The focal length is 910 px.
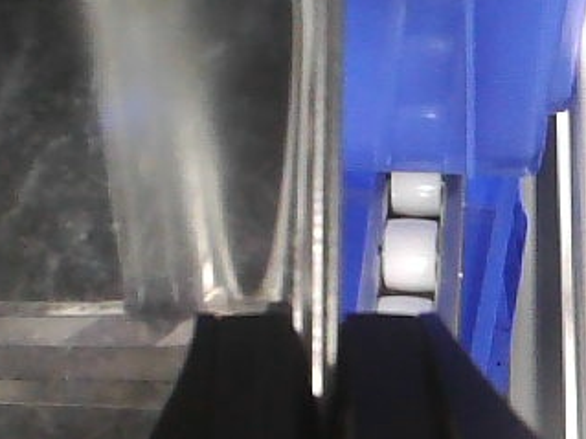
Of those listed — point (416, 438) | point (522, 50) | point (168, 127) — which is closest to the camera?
point (416, 438)

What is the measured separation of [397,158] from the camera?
0.38 meters

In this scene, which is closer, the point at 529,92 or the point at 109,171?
the point at 109,171

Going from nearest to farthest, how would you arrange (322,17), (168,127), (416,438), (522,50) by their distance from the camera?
(416,438) < (322,17) < (168,127) < (522,50)

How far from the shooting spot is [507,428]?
0.296 feet

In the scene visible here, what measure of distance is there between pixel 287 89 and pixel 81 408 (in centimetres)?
8.5

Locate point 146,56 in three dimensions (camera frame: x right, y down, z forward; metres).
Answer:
(-0.029, -0.032, 0.176)

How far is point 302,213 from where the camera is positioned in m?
0.14

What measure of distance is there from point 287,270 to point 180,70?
4.5cm

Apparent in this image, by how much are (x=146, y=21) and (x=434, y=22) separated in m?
0.14

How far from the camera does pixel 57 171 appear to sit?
194 millimetres

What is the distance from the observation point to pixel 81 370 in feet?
0.66

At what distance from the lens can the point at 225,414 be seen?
0.10m

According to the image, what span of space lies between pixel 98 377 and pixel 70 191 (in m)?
0.04

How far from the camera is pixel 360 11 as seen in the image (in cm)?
28.7

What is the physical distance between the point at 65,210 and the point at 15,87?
2.8cm

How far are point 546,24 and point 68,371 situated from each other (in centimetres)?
18.0

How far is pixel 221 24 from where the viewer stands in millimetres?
169

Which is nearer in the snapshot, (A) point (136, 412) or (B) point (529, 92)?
(A) point (136, 412)

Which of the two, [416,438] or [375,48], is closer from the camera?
[416,438]

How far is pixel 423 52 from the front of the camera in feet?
1.01

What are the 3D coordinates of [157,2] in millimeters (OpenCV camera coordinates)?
(-26, -42, 172)

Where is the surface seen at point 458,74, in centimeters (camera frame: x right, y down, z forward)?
(5.9, -5.2, 31.9)
